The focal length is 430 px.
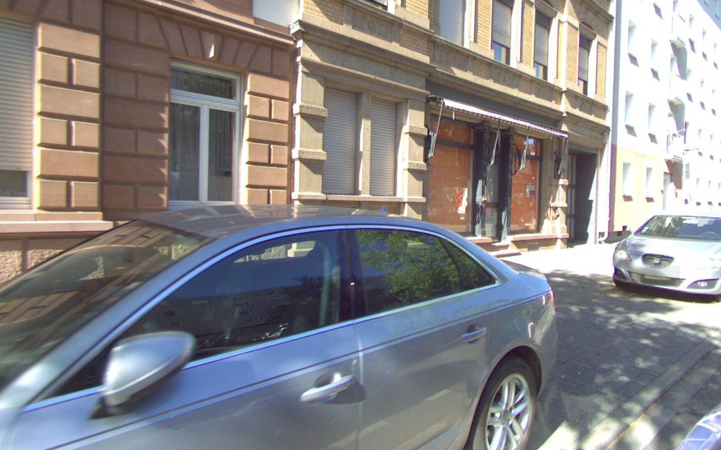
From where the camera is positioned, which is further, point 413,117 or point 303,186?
point 413,117

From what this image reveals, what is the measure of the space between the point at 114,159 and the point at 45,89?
1.11 meters

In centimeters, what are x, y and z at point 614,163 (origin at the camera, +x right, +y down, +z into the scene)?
(985, -230, 1665)

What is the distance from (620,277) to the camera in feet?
25.2

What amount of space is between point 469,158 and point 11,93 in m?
9.87

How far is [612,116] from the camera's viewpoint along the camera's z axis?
16.3 metres

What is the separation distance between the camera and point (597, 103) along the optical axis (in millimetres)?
15604

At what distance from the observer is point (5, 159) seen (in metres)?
5.32

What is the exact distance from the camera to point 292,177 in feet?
25.8

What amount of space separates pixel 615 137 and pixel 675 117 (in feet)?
24.5

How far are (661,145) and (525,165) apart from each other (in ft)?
36.5

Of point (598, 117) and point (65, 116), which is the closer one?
point (65, 116)

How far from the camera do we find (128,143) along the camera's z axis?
6073mm

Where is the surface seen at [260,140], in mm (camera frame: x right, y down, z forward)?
(-1714, -1405, 7384)

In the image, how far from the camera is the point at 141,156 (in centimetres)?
621

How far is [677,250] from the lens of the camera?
6.99 m

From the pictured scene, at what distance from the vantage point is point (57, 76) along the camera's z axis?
5.42 metres

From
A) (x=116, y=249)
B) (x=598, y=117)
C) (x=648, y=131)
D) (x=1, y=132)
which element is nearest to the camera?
(x=116, y=249)

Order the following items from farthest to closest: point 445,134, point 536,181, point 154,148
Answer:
point 536,181
point 445,134
point 154,148

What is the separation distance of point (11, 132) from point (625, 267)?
926 cm

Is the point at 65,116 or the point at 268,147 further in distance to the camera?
the point at 268,147

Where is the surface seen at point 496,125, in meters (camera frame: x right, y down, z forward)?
(3.88, -2.75, 12.29)

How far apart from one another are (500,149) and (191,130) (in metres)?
8.79
